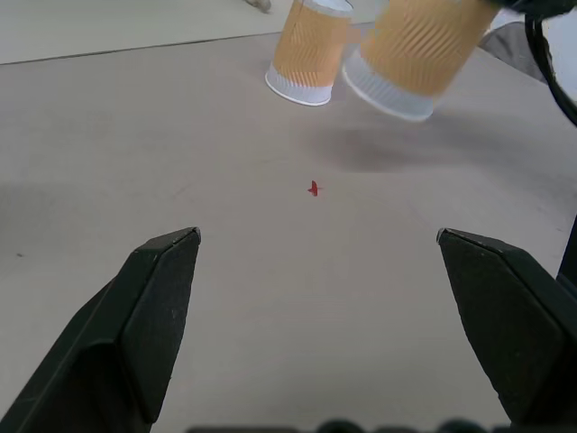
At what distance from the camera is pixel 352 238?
24.4cm

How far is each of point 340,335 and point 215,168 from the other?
141 millimetres

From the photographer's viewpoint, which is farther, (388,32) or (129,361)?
(388,32)

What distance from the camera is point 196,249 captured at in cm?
10.2

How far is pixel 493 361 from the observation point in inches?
3.01

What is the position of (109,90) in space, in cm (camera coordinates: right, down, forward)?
(-14.6, -10.1, 28.1)

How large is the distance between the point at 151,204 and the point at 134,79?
14.7 cm

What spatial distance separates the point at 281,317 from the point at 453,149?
28.8 centimetres

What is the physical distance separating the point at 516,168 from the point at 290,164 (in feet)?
0.884

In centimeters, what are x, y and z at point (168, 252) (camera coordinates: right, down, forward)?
(-2.7, 0.8, 7.9)

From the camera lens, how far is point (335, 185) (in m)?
0.280

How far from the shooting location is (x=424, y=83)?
0.810ft

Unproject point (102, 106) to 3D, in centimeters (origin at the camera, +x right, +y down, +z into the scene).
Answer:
(-14.3, -8.3, 26.5)

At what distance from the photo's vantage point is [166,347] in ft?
0.250

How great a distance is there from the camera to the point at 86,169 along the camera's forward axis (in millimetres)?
221

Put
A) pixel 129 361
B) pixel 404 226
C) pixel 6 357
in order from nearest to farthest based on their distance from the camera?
pixel 129 361 → pixel 6 357 → pixel 404 226

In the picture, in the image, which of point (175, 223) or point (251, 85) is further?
point (251, 85)

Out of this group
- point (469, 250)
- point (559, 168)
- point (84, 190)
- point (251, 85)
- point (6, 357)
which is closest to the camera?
point (469, 250)

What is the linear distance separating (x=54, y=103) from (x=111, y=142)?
0.059 m

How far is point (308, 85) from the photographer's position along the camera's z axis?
0.345m

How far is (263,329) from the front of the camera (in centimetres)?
18.0

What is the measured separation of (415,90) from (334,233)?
0.378 ft

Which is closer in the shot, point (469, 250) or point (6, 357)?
point (469, 250)
